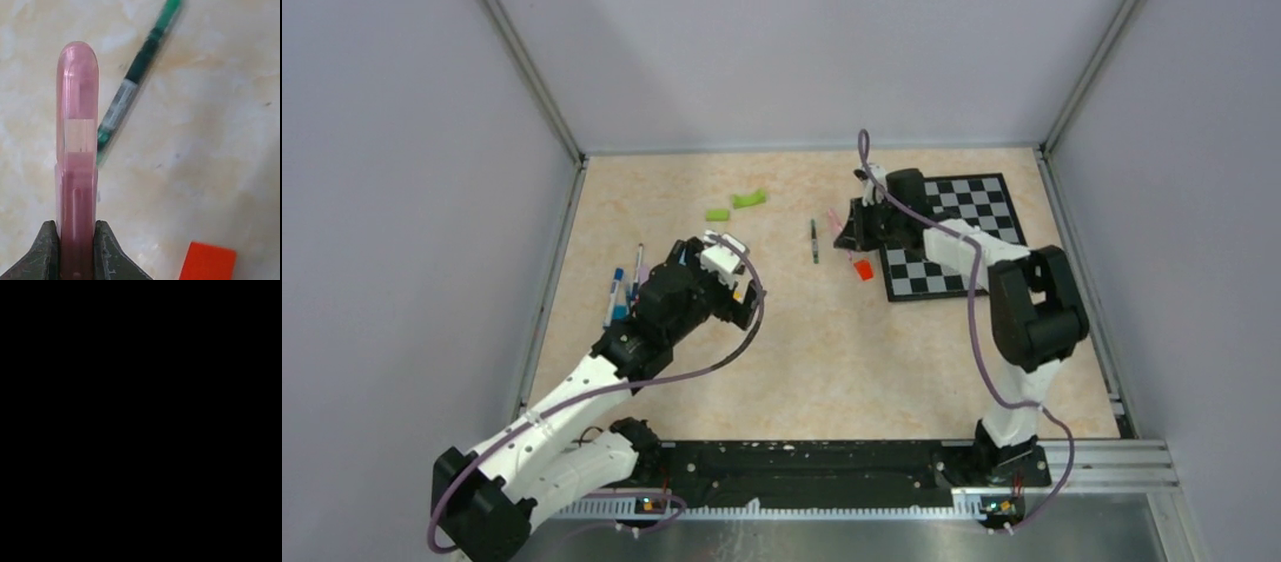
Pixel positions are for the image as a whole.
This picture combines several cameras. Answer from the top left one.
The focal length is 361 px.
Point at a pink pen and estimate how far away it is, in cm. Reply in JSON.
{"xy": [76, 100], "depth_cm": 10.6}
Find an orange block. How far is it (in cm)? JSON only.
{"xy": [205, 272], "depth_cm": 19.4}
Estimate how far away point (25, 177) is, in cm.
25.8
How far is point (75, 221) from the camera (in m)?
0.115
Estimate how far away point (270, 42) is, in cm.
19.0
